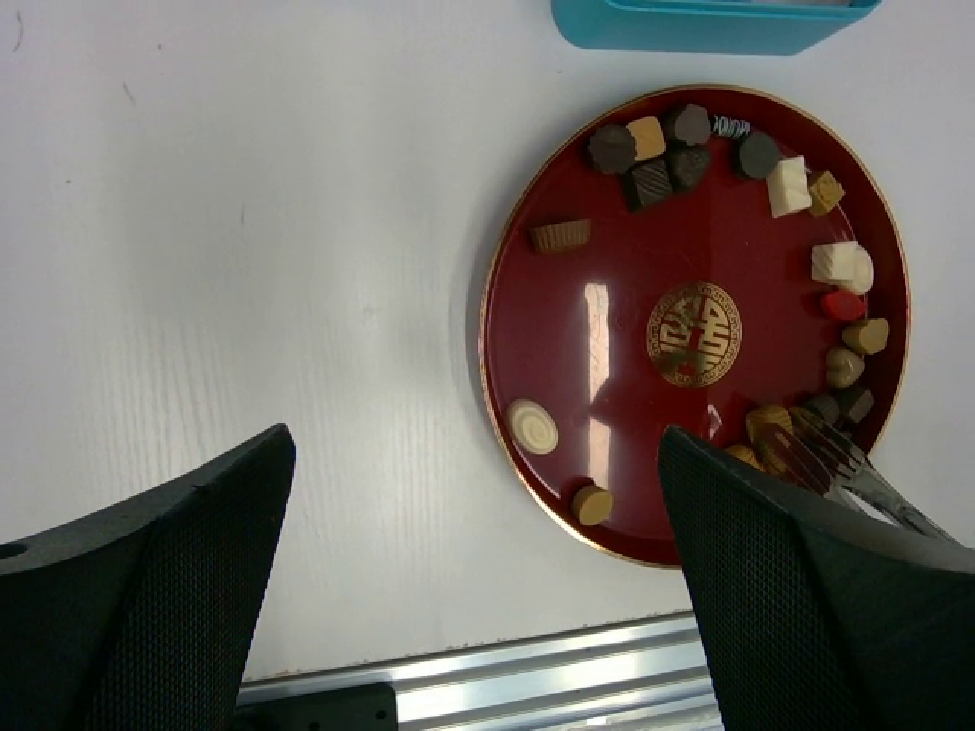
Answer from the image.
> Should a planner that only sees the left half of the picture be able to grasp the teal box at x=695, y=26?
No.
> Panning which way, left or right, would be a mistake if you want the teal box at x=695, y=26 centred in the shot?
Left.
